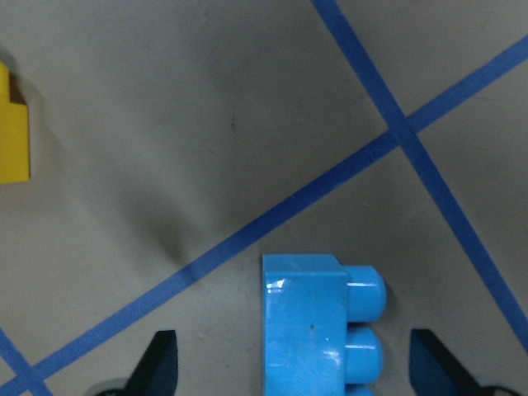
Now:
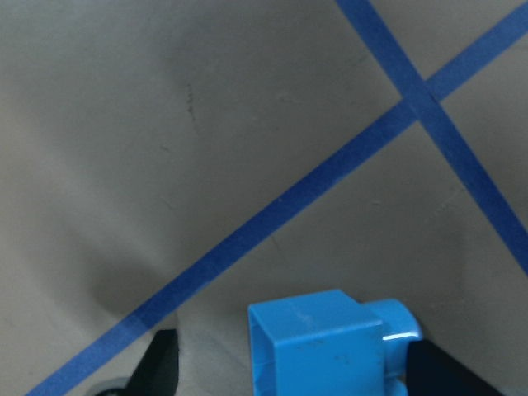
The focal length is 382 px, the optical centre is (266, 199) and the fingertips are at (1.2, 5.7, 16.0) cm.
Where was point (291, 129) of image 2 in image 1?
[305, 144]
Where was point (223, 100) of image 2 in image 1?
[257, 119]
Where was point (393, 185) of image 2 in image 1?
[378, 193]
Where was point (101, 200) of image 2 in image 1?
[161, 185]
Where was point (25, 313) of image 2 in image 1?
[96, 266]
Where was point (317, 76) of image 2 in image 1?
[327, 107]
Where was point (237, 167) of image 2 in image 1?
[263, 169]
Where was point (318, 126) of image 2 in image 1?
[325, 144]
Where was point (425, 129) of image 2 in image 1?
[404, 153]
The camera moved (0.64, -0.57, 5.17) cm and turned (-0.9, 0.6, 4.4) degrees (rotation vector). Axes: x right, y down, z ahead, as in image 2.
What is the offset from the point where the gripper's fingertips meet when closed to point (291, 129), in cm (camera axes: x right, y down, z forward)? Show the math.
Same point in image 1: (305, 144)
Lens distortion: small
Corrected for the turn = (305, 144) rotated by (0.9, -0.6, -4.4) degrees = (296, 135)
Shift in y = 135 - 129 = 6 px, too small to triangulate
Estimated depth ≈ 14.5 cm
Right of the camera = (x - centre x) * depth / focal length = (291 - 266) * 14.5 / 382 = 0.9 cm
Down from the camera = (y - centre y) * depth / focal length = (129 - 199) * 14.5 / 382 = -2.7 cm
From the fingertips = (right, down, depth) - fingertips = (0.9, -2.7, 14.5) - (1.2, 5.7, 16.0) = (-0.3, -8.4, -1.5) cm
Between the fingers? no
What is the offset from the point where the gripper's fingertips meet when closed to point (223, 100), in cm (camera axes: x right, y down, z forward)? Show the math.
Same point in image 1: (257, 119)
Lens distortion: small
Corrected for the turn = (257, 119) rotated by (0.9, -0.6, -4.4) degrees = (247, 114)
Shift in x = 247 - 223 = 24 px
Pixels from centre = 247 - 266 = -19 px
Depth = (focal length * move right - pixels from centre * move ahead) / shift = (382 * 0.64 - (-19) * 5.17) / 24 = (244.48 - (-98.23)) / 24 = 342.71 / 24 = 14.3 cm
Right of the camera = (x - centre x) * depth / focal length = (223 - 266) * 14.3 / 382 = -1.6 cm
Down from the camera = (y - centre y) * depth / focal length = (100 - 199) * 14.3 / 382 = -3.7 cm
From the fingertips = (right, down, depth) - fingertips = (-1.6, -3.7, 14.3) - (1.2, 5.7, 16.0) = (-2.8, -9.4, -1.7) cm
Between the fingers? no
